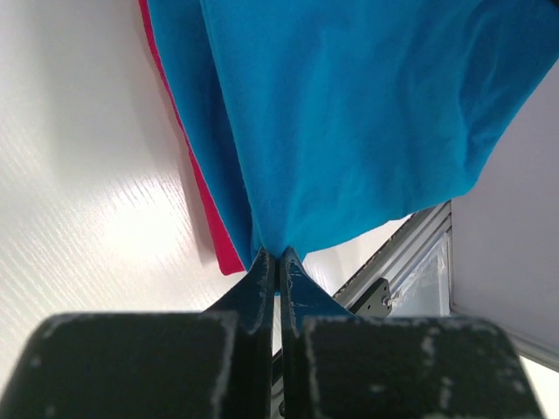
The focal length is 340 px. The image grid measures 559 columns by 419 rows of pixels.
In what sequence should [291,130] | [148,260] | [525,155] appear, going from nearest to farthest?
[291,130]
[148,260]
[525,155]

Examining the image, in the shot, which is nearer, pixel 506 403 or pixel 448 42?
pixel 506 403

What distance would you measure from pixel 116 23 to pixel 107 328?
0.227m

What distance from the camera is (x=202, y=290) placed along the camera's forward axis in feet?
0.949

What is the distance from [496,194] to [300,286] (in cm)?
53.3

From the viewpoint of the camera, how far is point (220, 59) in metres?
0.138

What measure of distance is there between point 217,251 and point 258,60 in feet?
0.570

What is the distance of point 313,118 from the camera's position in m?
0.184

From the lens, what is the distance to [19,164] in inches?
7.43

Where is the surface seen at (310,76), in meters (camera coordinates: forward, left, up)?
(0.174, -0.016, 0.068)

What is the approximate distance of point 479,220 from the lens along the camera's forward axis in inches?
22.14

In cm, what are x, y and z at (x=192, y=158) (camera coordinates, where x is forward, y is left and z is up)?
(25.4, 6.5, 3.7)

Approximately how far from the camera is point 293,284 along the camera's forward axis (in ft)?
0.322

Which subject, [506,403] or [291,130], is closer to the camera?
[506,403]

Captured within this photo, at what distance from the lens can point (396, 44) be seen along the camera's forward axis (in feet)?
0.670

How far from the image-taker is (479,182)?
1.725 feet

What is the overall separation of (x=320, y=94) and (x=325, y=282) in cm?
26.8
